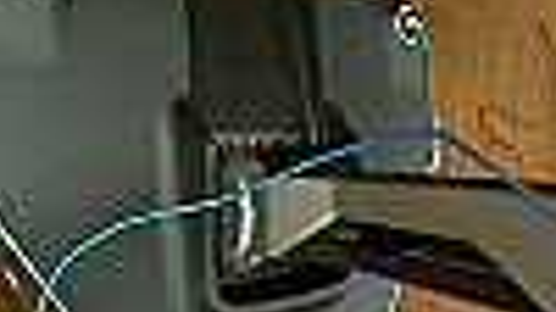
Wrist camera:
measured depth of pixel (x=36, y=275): 17.3 in
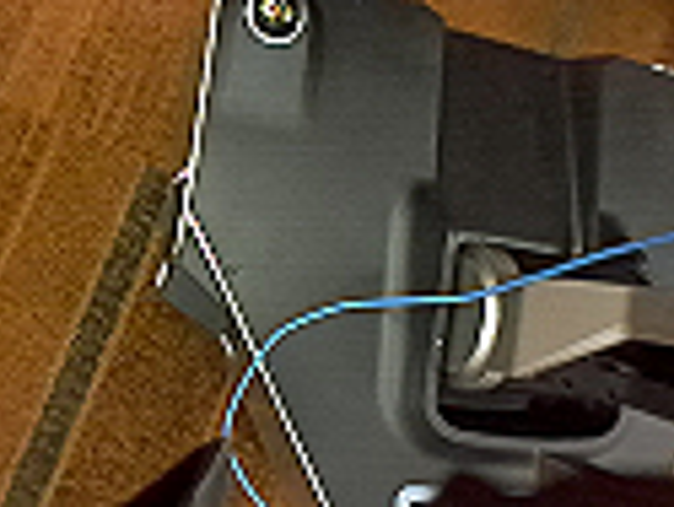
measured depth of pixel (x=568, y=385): 13.4 in
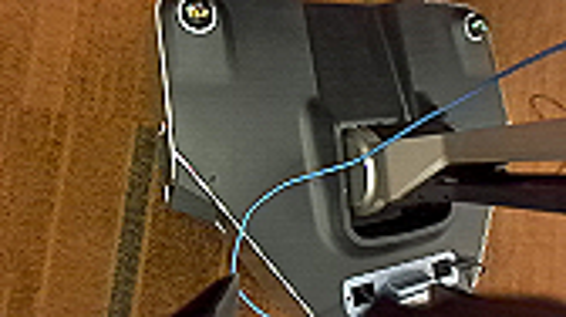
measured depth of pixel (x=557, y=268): 43.5 in
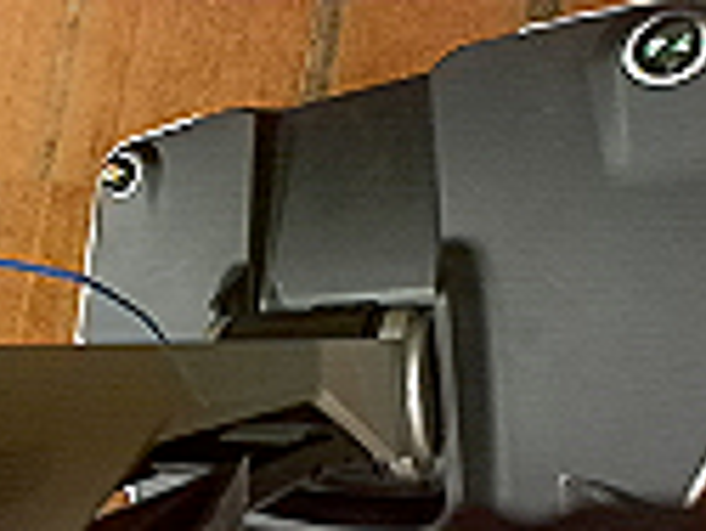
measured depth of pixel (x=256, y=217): 20.1 in
